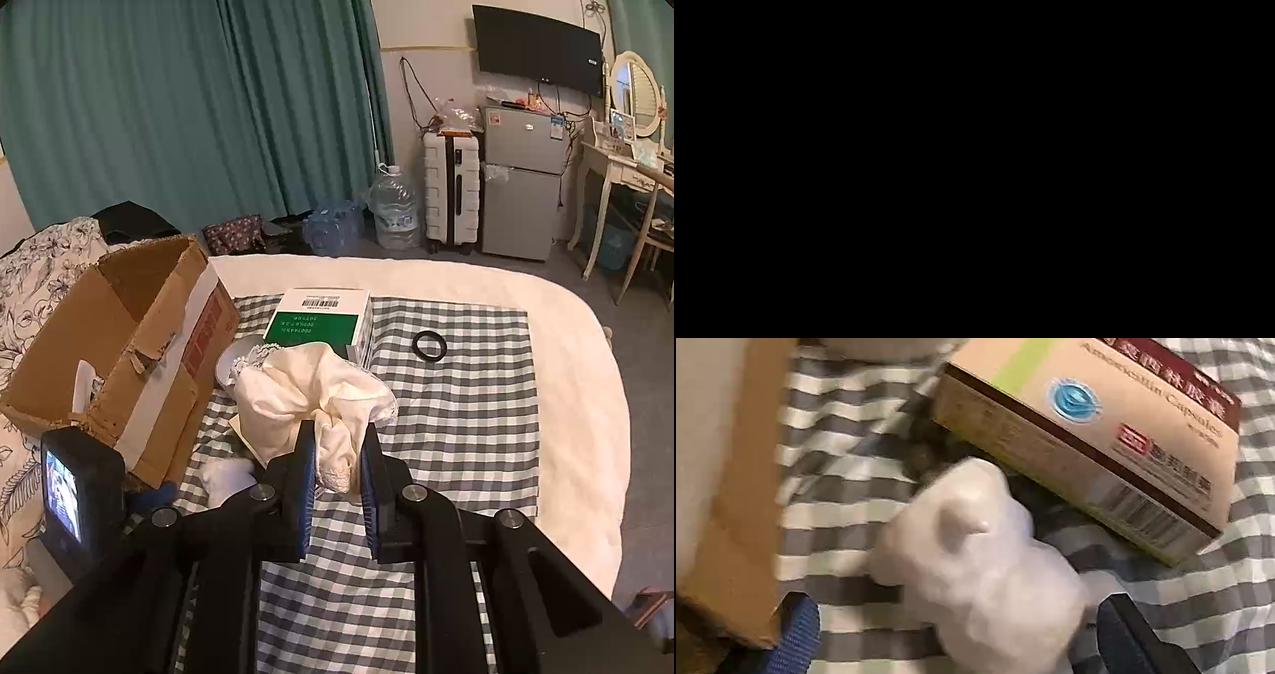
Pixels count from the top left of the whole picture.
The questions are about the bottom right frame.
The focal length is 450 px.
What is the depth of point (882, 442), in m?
0.163
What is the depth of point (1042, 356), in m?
0.140
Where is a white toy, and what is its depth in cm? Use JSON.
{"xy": [990, 573], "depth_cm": 11.0}
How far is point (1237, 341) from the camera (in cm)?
21.3
